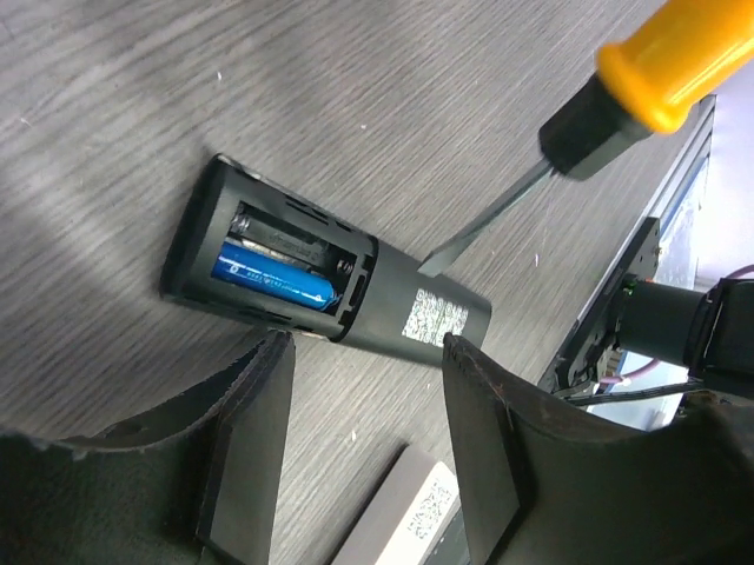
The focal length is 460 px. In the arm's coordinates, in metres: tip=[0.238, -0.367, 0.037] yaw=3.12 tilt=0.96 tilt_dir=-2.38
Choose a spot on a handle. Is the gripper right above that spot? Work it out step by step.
Handle: at (695, 41)
Going straight down, the gripper lands at: (344, 332)
Gap right in the image ≈ -0.010 m, ignoring height (the point only appears right of the landing spot because of the viewpoint)
Gap up in the image ≈ 0.075 m
Image right, in the arm's axes = (cos(yaw), sin(yaw)) = (cos(3.12), sin(3.12)) = (-1.000, 0.022)
Image up, in the arm's axes = (-sin(yaw), cos(yaw)) = (-0.022, -1.000)
Move = gap right × image right + gap up × image up = -0.010 × (-1.000, 0.022) + 0.075 × (-0.022, -1.000) = (0.008, -0.075) m
Goal = tip + move = (0.238, -0.367) + (0.008, -0.075) = (0.246, -0.442) m
Length of the move = √(0.008² + (-0.075)²) = 0.075 m
Lined up (within 0.02 m)? 0.075 ≥ 0.02, so no
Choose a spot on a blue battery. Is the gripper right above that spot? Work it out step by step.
Blue battery: at (244, 267)
Going straight down, the gripper lands at: (344, 332)
Gap right in the image ≈ -0.036 m
Gap up in the image ≈ 0.028 m
Image right, in the arm's axes = (cos(yaw), sin(yaw)) = (cos(3.12), sin(3.12)) = (-1.000, 0.022)
Image up, in the arm's axes = (-sin(yaw), cos(yaw)) = (-0.022, -1.000)
Move = gap right × image right + gap up × image up = -0.036 × (-1.000, 0.022) + 0.028 × (-0.022, -1.000) = (0.035, -0.029) m
Goal = tip + move = (0.238, -0.367) + (0.035, -0.029) = (0.273, -0.396) m
Length of the move = √(0.035² + (-0.029)²) = 0.045 m
Lined up (within 0.02 m)? 0.045 ≥ 0.02, so no
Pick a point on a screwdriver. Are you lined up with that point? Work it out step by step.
Screwdriver: at (645, 87)
Going straight down, the gripper lands at: (344, 332)
Gap right in the image ≈ -0.009 m, ignoring height (the point only appears right of the landing spot because of the viewpoint)
Gap up in the image ≈ 0.069 m
Image right, in the arm's axes = (cos(yaw), sin(yaw)) = (cos(3.12), sin(3.12)) = (-1.000, 0.022)
Image up, in the arm's axes = (-sin(yaw), cos(yaw)) = (-0.022, -1.000)
Move = gap right × image right + gap up × image up = -0.009 × (-1.000, 0.022) + 0.069 × (-0.022, -1.000) = (0.007, -0.069) m
Goal = tip + move = (0.238, -0.367) + (0.007, -0.069) = (0.245, -0.436) m
Length of the move = √(0.007² + (-0.069)²) = 0.069 m
Lined up (within 0.02 m)? 0.069 ≥ 0.02, so no
